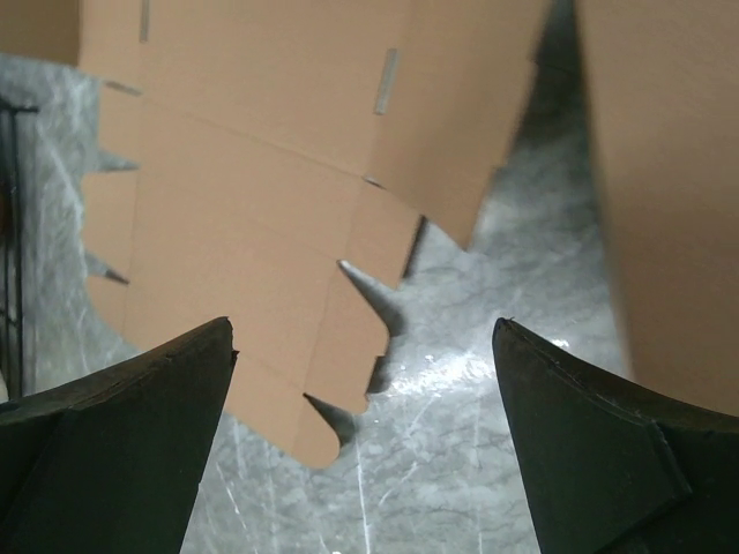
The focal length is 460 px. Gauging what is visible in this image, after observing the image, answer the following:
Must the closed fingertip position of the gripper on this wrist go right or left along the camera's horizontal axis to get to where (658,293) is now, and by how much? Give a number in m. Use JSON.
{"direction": "right", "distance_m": 0.085}

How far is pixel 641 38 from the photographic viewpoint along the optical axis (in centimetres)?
11.6

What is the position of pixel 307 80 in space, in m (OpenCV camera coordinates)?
(-0.037, -0.102, 0.237)

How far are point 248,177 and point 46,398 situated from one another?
0.20m

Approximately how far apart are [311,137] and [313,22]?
5.6cm

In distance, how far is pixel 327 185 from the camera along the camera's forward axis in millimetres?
245

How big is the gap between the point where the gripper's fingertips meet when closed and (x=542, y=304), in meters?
0.10

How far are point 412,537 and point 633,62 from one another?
0.879 ft

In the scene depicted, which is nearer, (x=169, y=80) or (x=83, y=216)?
(x=169, y=80)

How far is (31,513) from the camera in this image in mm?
66

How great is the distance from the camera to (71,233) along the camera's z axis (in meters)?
0.38

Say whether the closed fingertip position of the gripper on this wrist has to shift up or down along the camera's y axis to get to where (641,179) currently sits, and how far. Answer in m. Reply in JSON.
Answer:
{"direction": "up", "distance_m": 0.044}

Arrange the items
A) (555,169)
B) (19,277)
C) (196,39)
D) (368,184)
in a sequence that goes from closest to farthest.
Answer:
1. (555,169)
2. (368,184)
3. (196,39)
4. (19,277)

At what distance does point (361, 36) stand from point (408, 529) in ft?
0.90

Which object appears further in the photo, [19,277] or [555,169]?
[19,277]

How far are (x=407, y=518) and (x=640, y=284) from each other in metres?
0.21

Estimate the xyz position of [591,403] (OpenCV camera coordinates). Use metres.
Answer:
(0.039, 0.023, 0.082)

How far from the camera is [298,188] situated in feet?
0.84

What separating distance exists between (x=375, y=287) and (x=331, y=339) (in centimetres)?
4.5

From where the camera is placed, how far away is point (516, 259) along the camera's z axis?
20.6 centimetres

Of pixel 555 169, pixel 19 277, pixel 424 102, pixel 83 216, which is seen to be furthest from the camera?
pixel 19 277

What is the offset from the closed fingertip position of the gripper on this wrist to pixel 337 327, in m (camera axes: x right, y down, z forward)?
(-0.018, 0.012, 0.113)

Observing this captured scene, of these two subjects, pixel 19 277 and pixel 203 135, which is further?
pixel 19 277

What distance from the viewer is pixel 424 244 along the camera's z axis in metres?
0.23

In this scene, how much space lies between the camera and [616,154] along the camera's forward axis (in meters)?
0.12

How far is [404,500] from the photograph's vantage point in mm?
269

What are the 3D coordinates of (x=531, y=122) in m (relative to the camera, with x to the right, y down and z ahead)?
(0.065, -0.064, 0.191)
